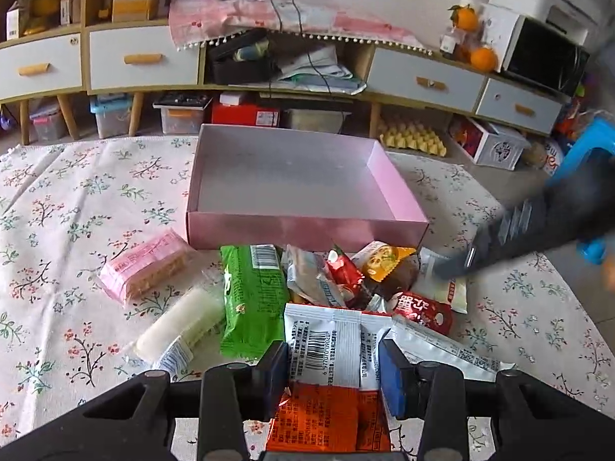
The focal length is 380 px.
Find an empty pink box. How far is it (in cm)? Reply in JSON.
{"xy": [305, 228], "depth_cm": 36.6}
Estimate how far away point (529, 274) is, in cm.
44.6
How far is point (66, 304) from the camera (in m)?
0.27
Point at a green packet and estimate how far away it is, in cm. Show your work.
Location: (252, 297)
Endpoints: (224, 303), (286, 303)
Span in pixels = 286 − 224 = 62 px
True span ≈ 4.8 cm
Distance = focal length × true span ÷ span in pixels = 380 × 4.8 ÷ 62 = 29.4 cm
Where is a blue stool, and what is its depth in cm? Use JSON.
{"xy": [601, 136], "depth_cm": 106.1}
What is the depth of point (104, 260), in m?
0.32
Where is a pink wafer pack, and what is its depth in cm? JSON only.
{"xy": [144, 262], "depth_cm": 29.3}
